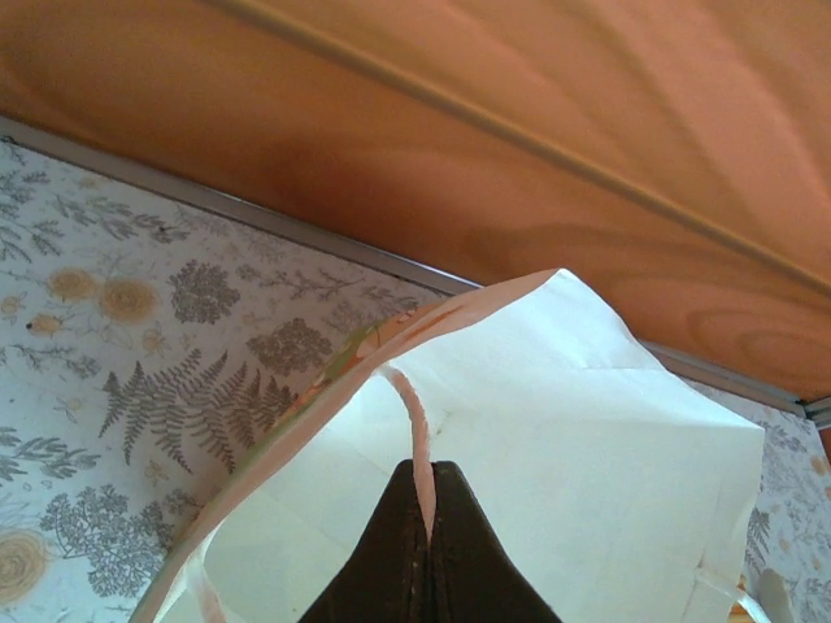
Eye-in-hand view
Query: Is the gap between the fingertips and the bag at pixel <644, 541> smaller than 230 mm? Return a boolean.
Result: true
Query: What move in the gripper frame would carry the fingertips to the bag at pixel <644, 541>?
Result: right by 87 mm, then down by 97 mm, then forward by 66 mm
